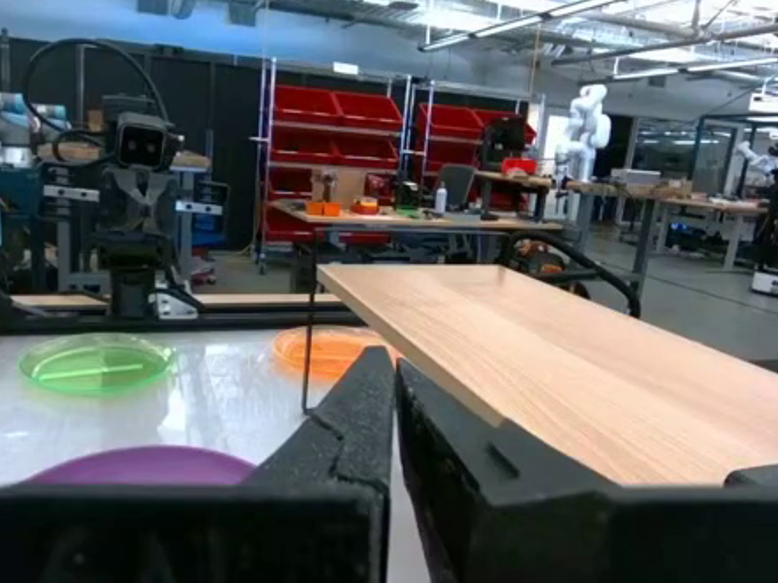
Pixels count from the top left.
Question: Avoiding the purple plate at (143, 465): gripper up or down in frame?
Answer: Up

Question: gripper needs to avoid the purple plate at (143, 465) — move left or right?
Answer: Right

